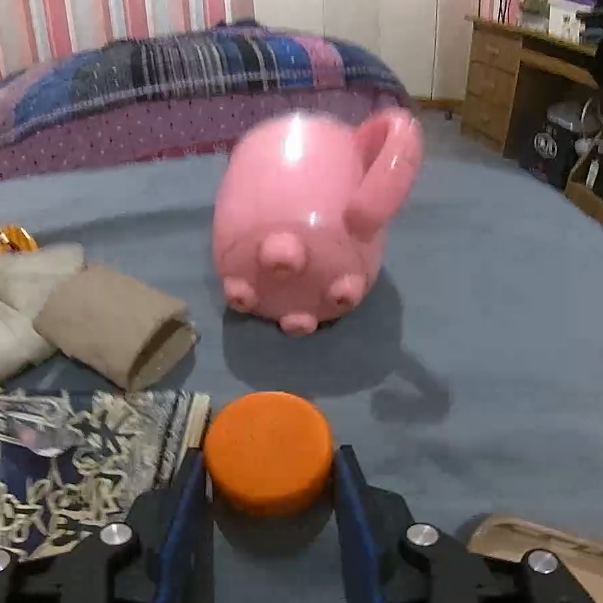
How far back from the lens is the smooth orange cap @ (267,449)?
About 12.0 cm.

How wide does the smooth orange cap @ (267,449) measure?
About 3.8 cm across.

